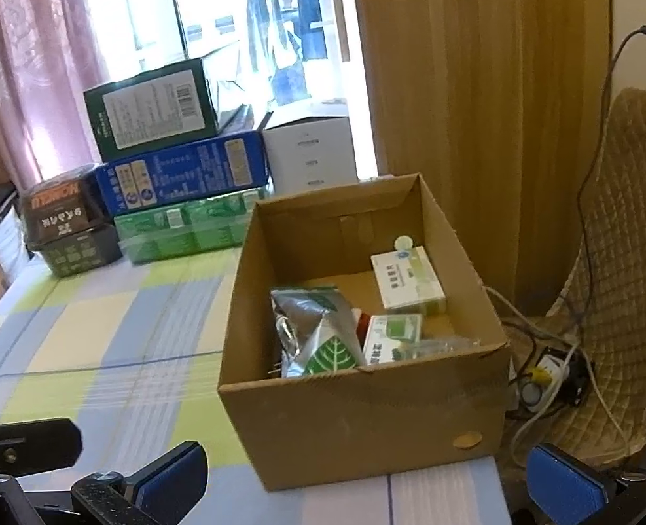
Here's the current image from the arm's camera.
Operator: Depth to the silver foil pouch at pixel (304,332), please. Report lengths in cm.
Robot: 45.5
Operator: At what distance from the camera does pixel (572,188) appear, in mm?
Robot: 933
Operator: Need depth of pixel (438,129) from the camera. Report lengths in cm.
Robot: 87.1
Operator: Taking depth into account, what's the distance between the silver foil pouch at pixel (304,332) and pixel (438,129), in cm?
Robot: 56.9
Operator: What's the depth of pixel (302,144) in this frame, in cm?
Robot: 70.3
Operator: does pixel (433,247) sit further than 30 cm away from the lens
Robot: Yes.
